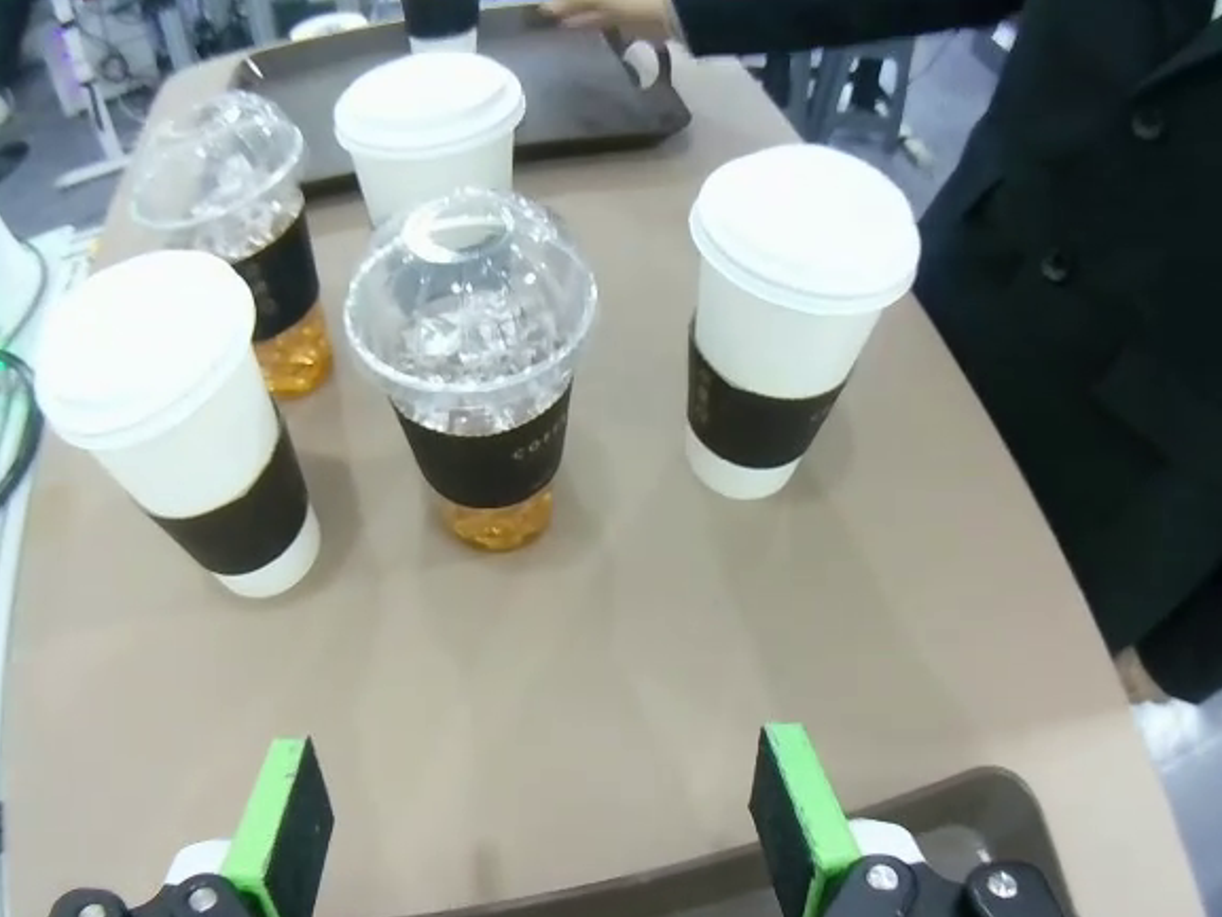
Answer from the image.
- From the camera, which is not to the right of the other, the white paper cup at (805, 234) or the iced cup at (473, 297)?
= the iced cup
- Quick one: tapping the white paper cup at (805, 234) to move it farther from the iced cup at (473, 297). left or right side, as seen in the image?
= left
